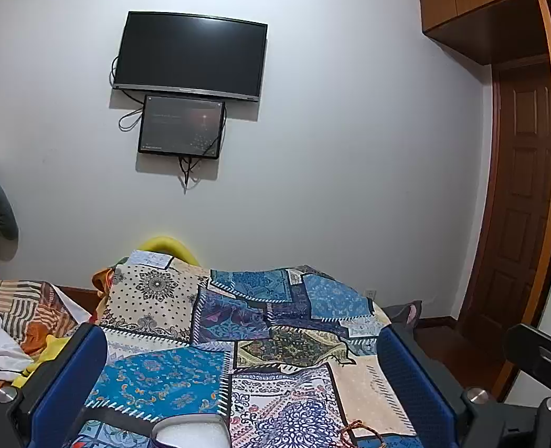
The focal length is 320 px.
Q1. whether pixel (x=479, y=123) is farther from the viewer than pixel (x=71, y=199)
A1. Yes

Q2. What's the as-the-crow-flies distance from pixel (x=71, y=199) to pixel (x=479, y=123)? Use meters.
A2. The segment joining pixel (x=71, y=199) and pixel (x=479, y=123) has a length of 2.71m.

Q3. In three-dimensional space, how far apart are pixel (x=61, y=139) and pixel (x=8, y=61)? Use meters.
A3. The 3D distance between pixel (x=61, y=139) and pixel (x=8, y=61) comes to 0.66m.

Q4. Guess how far pixel (x=61, y=139) is from the lens. Use meters.
A4. The camera is separated from pixel (x=61, y=139) by 1.35m.

Q5. Where along the depth axis is pixel (x=35, y=205), counting from the camera? Use meters.
A5. Pixel (x=35, y=205) is at a depth of 1.36m.

Q6. I want to know how far pixel (x=278, y=214) is from the camera. Use meters.
A6. Looking through the camera, pixel (x=278, y=214) is about 1.71m away.

